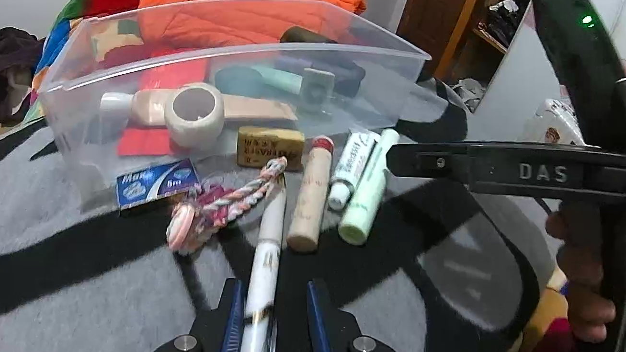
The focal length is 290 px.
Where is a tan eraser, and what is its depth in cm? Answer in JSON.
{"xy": [269, 144], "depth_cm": 17.2}
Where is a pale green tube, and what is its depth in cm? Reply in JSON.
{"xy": [365, 192], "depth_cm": 15.8}
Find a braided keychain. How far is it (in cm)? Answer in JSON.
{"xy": [219, 207], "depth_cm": 14.3}
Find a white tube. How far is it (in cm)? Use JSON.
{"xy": [351, 168], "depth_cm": 17.2}
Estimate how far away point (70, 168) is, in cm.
13.5
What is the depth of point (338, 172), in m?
0.170
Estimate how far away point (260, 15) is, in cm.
25.3
